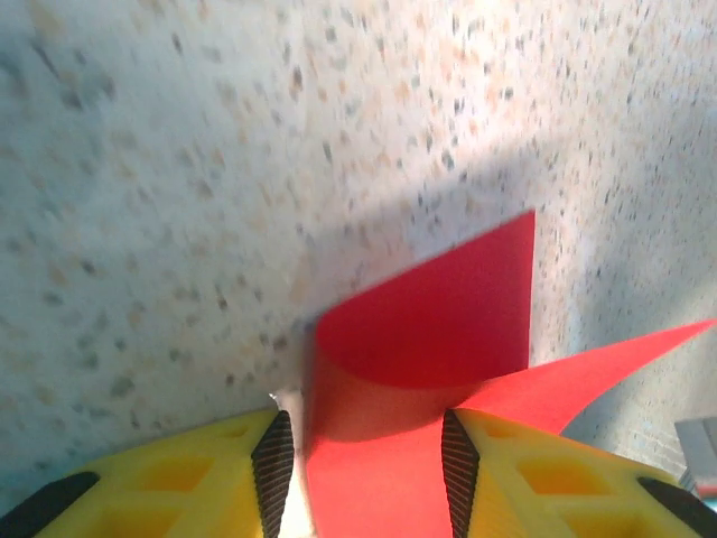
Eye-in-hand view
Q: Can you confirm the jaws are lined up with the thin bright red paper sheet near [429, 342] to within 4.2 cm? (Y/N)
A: Y.
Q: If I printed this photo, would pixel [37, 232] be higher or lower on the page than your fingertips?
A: Higher.
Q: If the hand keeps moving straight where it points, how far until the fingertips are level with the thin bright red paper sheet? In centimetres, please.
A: ~3.0 cm.
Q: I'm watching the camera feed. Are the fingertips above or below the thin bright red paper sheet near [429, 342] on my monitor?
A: Below.
